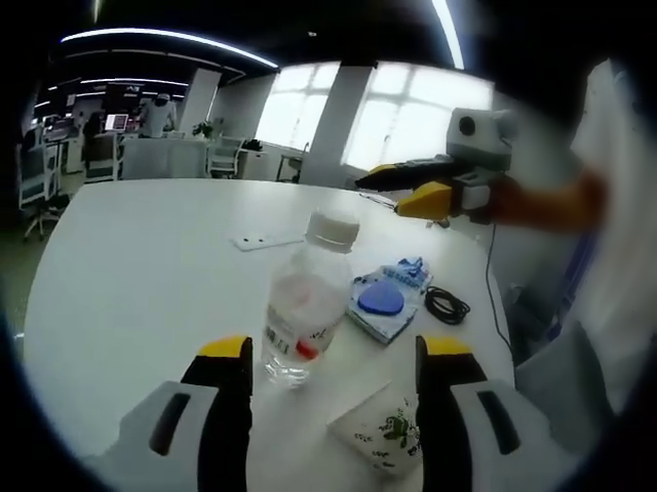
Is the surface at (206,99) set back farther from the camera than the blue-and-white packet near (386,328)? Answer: Yes
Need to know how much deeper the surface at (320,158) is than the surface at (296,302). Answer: The surface at (320,158) sits 2.99 m further back.
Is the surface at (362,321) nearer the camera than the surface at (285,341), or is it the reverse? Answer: Pretty sure it's the surface at (285,341).
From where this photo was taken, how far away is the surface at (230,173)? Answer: 2.93 m.
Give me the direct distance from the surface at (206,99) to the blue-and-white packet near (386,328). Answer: 6.28 m
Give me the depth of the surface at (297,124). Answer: 3.42 m or so.
